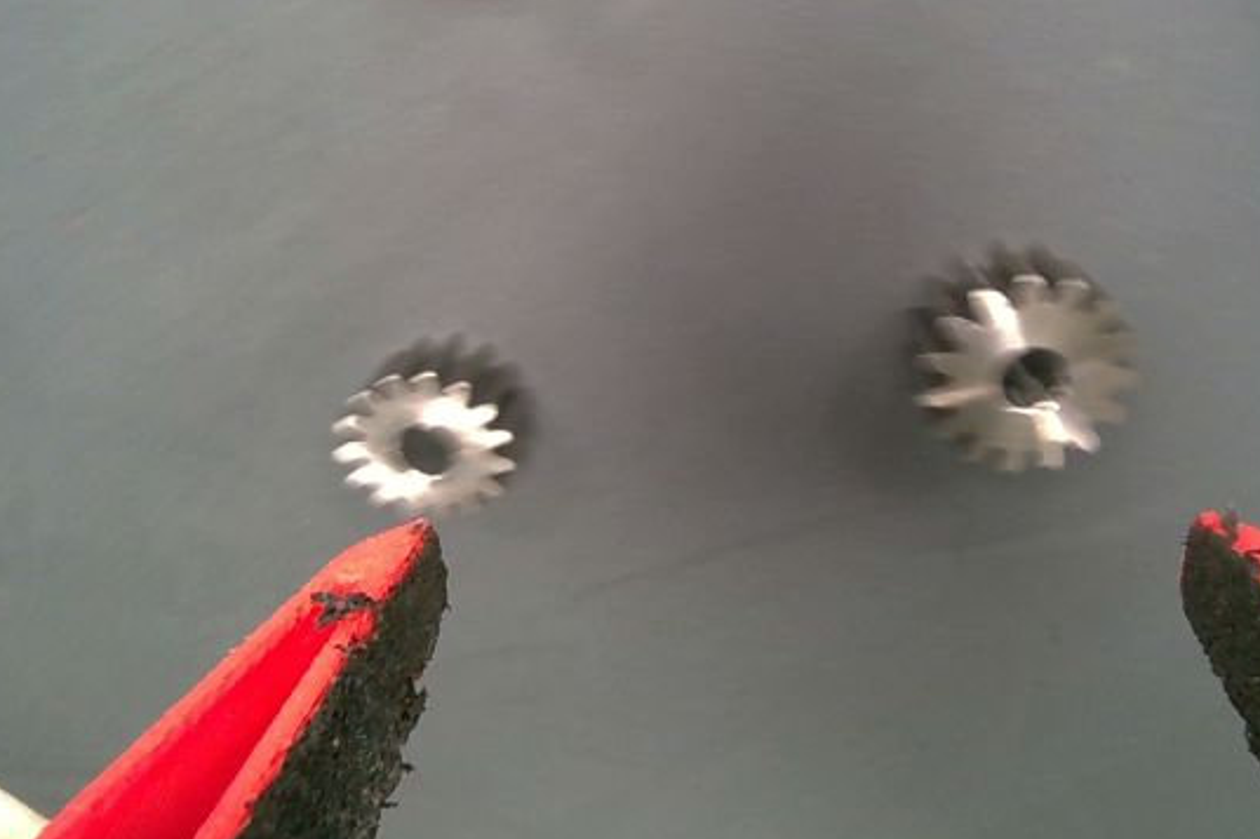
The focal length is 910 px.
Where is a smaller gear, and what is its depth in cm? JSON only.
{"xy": [429, 438], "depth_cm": 23.1}
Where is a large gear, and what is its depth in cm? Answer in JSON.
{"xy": [1023, 344], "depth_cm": 21.2}
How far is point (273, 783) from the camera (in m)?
0.06
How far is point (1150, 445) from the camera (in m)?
0.24
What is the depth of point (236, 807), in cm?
6.2
